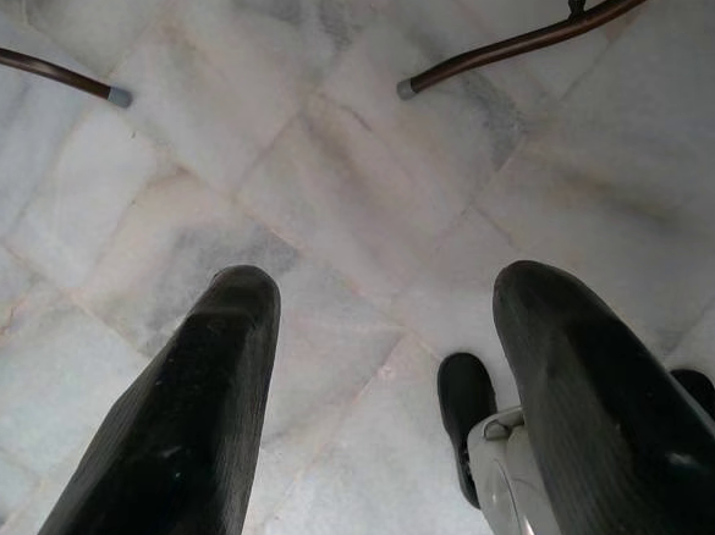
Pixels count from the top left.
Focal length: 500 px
How far away does the spot at pixel (696,373) sit from the point where this was shot? Tell me briefly.

I'd estimate 25.0 inches.

i need the depth for the spot at pixel (262,109)
Tell me briefly.

It's roughly 28.1 inches from the lens.

Under 40 inches from the camera, the spot at pixel (443,15)? Return a boolean.

True

Is the spot at pixel (188,293) less than 50 inches from the camera? Return a boolean.

True

